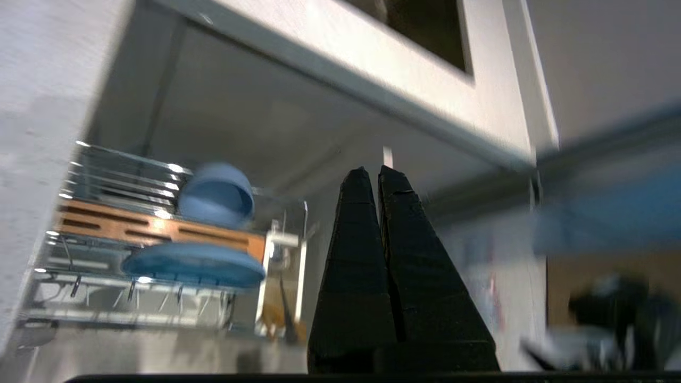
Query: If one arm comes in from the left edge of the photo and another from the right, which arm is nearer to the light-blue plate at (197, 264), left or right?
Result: left
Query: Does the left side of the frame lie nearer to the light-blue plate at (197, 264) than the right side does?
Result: yes
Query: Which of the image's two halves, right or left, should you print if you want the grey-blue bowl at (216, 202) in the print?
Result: left
